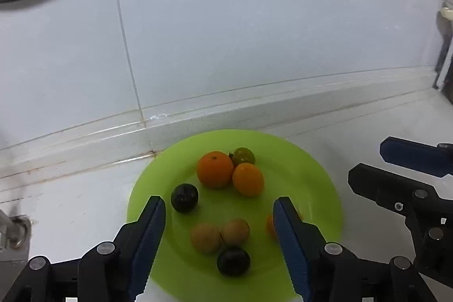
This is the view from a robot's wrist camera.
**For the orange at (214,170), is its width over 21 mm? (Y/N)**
Y

